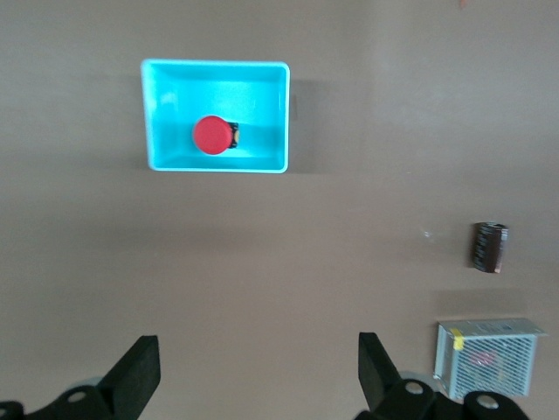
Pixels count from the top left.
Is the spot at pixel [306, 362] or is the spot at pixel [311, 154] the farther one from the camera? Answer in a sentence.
When the spot at pixel [306, 362] and the spot at pixel [311, 154] are compared by camera distance, the farther is the spot at pixel [306, 362].
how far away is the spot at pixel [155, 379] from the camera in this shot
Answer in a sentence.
From the viewpoint of this photo, the spot at pixel [155, 379] is 5.8 in away.
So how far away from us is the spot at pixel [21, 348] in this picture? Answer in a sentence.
Seen from the camera, the spot at pixel [21, 348] lies at a depth of 19.7 in.
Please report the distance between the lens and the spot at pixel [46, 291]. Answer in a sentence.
The camera sees the spot at pixel [46, 291] at a depth of 18.8 in.
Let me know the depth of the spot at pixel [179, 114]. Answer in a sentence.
The estimated depth of the spot at pixel [179, 114] from the camera is 16.4 in.
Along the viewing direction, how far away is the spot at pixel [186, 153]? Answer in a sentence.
Along the camera's viewing axis, the spot at pixel [186, 153] is 16.9 in out.
